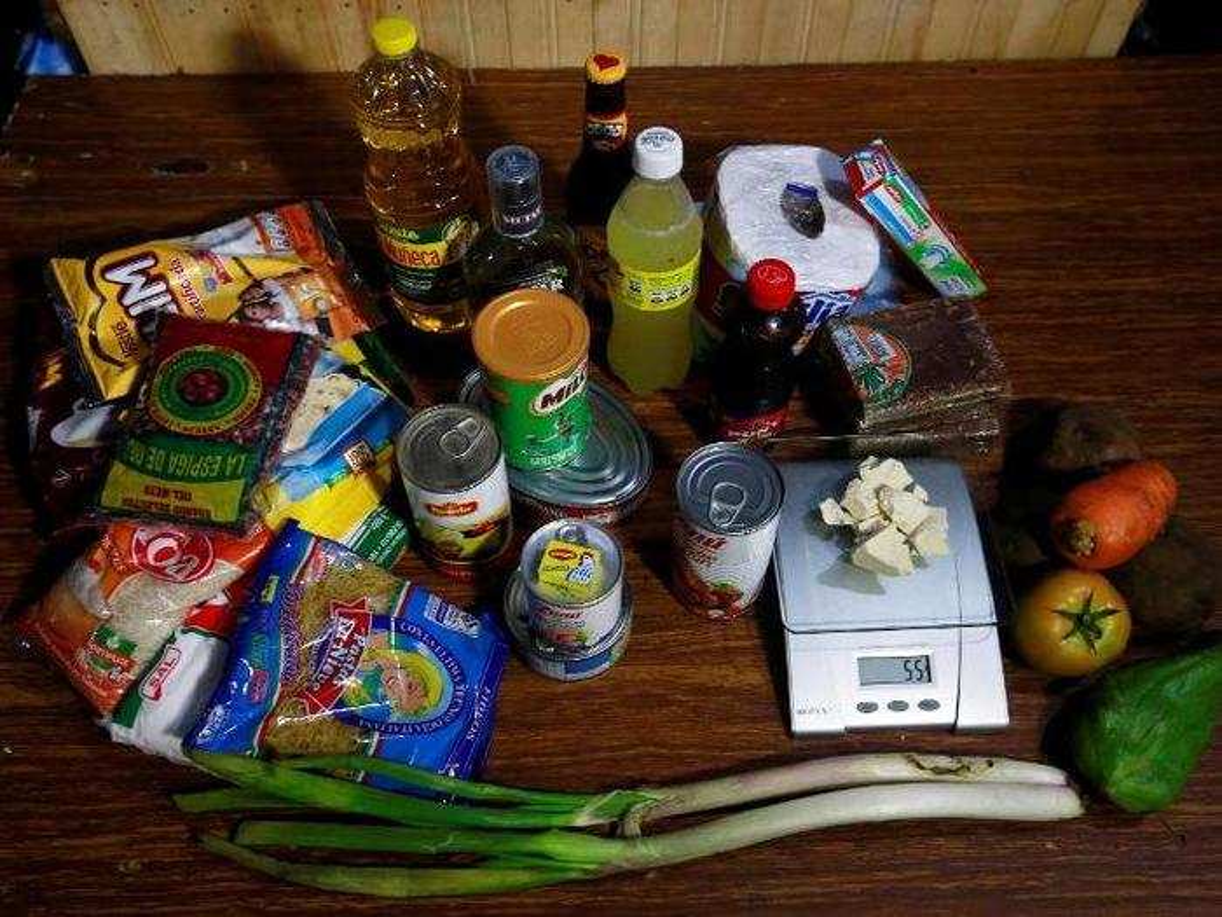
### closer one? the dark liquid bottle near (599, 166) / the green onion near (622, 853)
The green onion, I think.

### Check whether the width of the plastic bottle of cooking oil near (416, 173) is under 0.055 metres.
no

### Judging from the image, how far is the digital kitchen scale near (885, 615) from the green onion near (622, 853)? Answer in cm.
Looks like 25.0 centimetres.

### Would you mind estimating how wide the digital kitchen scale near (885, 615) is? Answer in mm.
Probably around 156 millimetres.

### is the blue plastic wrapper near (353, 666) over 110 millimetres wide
yes

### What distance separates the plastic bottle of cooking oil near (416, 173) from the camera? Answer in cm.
Close to 118.5 centimetres.

